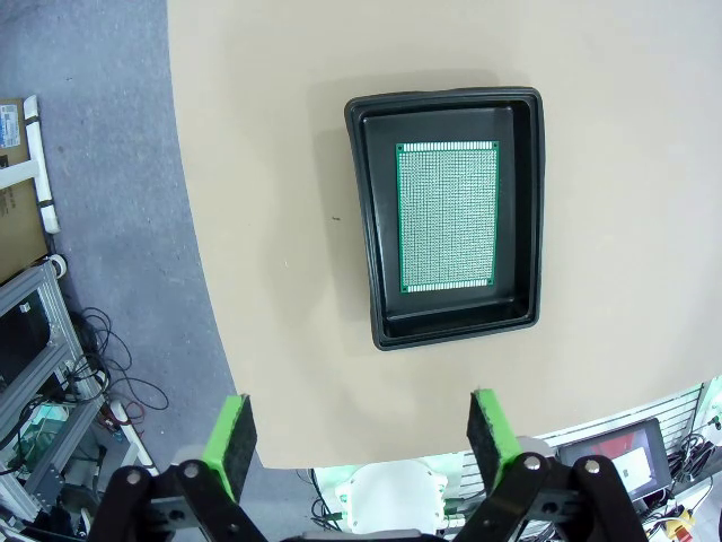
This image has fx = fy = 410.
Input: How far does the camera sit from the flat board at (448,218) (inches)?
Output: 12.2 inches
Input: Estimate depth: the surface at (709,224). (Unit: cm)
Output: 32.4 centimetres
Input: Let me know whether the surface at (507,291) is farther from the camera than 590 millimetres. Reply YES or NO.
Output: NO
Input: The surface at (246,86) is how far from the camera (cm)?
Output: 26.2 centimetres
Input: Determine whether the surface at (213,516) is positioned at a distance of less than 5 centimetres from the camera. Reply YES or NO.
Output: NO
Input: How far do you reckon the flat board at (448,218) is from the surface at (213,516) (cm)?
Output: 27.1 centimetres
